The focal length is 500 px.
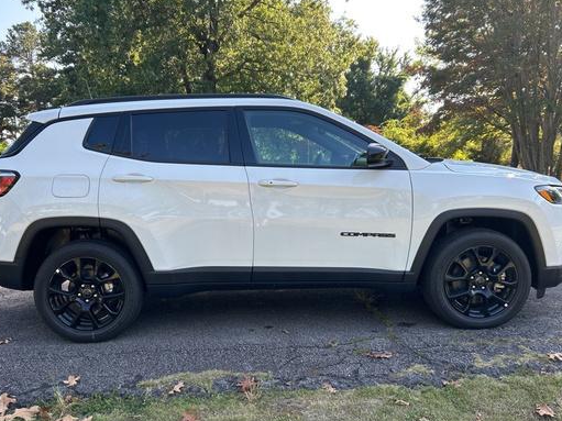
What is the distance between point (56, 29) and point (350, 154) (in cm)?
1490

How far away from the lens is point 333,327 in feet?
13.9

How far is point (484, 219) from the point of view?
13.9ft

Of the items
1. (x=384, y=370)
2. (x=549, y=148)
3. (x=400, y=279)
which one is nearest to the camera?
(x=384, y=370)

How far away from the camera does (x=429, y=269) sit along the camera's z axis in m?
4.09

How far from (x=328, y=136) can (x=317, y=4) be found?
50.4 ft

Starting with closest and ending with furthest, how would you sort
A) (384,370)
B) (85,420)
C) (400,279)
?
(85,420), (384,370), (400,279)

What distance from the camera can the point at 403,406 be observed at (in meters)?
2.92

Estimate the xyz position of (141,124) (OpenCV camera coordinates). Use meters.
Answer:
(-1.13, -0.69, 4.01)

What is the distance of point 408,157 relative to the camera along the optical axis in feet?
13.4

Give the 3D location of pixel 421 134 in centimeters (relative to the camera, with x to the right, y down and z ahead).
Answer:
(539, -291, 1945)

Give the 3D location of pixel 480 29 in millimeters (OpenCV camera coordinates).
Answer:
(5543, -5055, 14246)

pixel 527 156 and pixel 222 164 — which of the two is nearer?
pixel 222 164

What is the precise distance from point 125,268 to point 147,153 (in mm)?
926

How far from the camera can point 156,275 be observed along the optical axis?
12.8 ft

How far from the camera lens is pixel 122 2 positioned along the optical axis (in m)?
14.6

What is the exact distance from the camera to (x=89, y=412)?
2.90 metres

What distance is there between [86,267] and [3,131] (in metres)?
50.7

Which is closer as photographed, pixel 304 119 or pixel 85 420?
pixel 85 420

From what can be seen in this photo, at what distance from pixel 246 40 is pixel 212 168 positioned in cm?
1435

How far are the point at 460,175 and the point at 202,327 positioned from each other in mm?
2488

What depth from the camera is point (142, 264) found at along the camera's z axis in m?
3.90

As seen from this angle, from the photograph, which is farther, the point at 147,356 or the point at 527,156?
the point at 527,156
